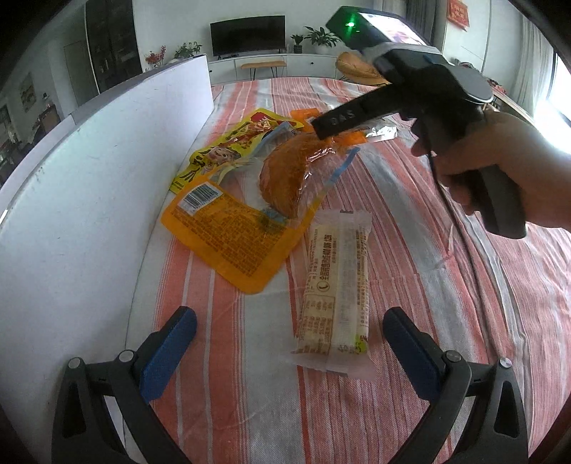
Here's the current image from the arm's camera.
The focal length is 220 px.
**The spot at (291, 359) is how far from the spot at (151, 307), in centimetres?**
Approximately 8.8 centimetres

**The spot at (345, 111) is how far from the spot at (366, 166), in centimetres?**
Approximately 6.6 centimetres

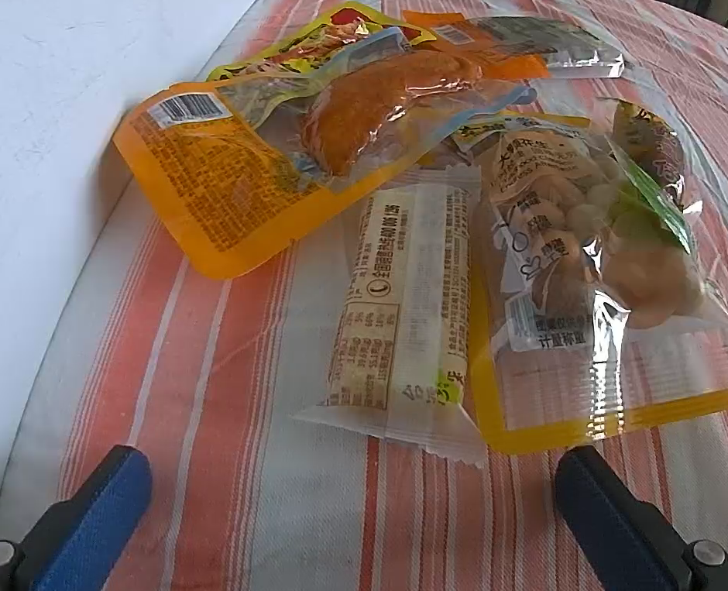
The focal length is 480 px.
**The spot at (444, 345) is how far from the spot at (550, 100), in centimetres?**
Approximately 17.6 centimetres

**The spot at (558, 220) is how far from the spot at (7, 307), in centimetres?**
Approximately 15.6 centimetres

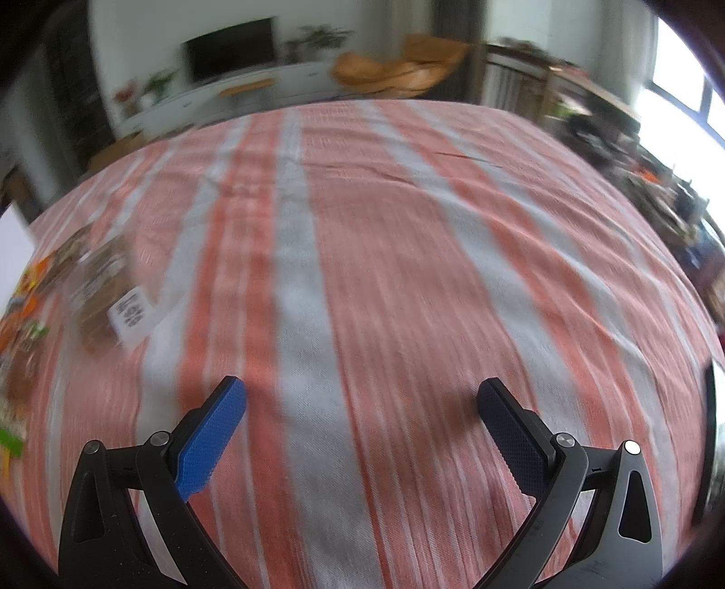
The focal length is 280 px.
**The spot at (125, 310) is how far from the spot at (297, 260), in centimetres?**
Approximately 12.0 centimetres

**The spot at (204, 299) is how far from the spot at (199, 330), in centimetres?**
Approximately 2.0 centimetres

